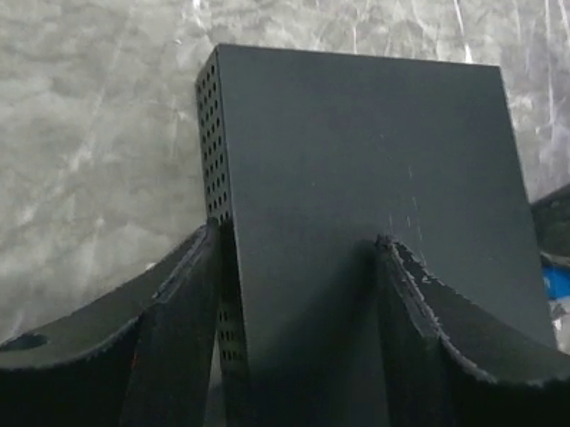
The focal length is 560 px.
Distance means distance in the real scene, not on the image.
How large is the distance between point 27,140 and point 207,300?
63 mm

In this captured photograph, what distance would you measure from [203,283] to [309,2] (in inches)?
4.90

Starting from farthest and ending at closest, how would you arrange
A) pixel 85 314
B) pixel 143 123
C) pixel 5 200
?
pixel 143 123, pixel 5 200, pixel 85 314

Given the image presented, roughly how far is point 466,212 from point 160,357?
0.361 feet

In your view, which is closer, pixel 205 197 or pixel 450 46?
pixel 205 197

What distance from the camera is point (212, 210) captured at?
156mm

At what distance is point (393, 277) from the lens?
112mm

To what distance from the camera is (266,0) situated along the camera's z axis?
18.9cm

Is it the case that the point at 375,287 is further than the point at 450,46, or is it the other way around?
the point at 450,46

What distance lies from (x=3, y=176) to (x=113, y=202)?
0.03 meters

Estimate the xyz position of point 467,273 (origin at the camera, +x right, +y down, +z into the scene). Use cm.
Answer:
(5.4, 1.8, 16.2)

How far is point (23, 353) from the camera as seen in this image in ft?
0.24

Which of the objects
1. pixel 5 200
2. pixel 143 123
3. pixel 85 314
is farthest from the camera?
pixel 143 123

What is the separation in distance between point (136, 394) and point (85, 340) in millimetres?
11

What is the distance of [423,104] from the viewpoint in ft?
0.55

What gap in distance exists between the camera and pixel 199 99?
6.47 inches

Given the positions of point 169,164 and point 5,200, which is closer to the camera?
point 5,200

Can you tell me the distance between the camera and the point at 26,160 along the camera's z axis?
0.462ft

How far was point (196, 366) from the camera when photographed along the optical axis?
0.11 m

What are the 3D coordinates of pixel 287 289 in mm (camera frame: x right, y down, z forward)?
(1, 19, 141)

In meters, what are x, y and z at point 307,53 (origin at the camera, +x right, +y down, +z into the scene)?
(0.007, -0.046, 0.157)

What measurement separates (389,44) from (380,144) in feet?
0.25

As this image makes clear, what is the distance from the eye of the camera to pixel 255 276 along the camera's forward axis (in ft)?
0.45
